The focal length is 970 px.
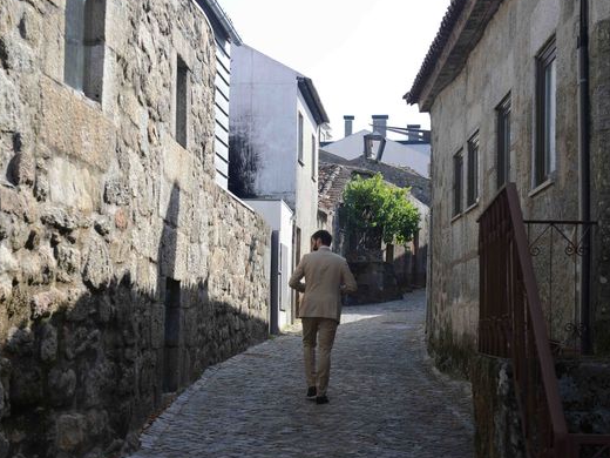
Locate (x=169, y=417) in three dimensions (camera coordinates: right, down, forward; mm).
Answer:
(-1091, 1516, 7787)

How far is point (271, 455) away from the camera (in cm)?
644

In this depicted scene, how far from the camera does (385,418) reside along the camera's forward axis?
7.77 metres

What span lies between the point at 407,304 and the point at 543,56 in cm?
2061

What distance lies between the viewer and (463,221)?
1140 cm

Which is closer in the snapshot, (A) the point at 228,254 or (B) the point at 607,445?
(B) the point at 607,445

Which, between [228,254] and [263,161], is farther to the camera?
[263,161]

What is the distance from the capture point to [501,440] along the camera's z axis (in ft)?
12.9

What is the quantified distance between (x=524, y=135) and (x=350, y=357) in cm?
514

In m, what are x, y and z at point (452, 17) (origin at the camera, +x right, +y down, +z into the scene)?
(1.54, -2.21, 10.14)

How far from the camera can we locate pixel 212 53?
35.0ft

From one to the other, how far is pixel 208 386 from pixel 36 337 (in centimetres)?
435

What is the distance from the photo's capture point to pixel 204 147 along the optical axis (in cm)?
1016

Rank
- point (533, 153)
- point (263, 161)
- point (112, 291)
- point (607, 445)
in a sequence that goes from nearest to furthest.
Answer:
point (607, 445) < point (112, 291) < point (533, 153) < point (263, 161)

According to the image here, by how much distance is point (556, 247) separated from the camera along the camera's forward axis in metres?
6.81

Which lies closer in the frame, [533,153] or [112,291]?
[112,291]

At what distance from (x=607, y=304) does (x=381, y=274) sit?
23905 millimetres

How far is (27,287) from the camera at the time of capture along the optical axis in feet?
16.7

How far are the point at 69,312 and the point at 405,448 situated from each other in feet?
8.15

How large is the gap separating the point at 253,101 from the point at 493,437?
17.5 meters

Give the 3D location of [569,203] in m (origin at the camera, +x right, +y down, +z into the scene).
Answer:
(1.80, -0.17, 6.55)

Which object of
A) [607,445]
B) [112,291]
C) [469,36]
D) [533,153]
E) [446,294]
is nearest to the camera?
[607,445]

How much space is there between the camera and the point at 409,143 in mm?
51690
